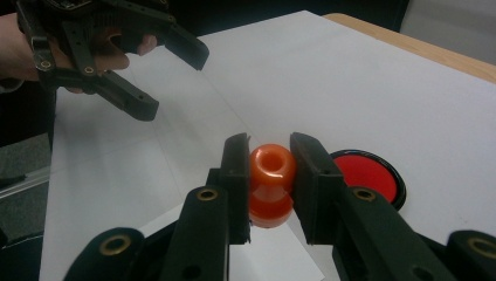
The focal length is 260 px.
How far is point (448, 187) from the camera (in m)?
0.208
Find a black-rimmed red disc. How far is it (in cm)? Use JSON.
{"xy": [367, 171], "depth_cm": 21.1}
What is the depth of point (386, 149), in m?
0.245
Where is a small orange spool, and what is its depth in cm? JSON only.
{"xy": [273, 163], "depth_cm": 9.6}
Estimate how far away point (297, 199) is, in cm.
8.9
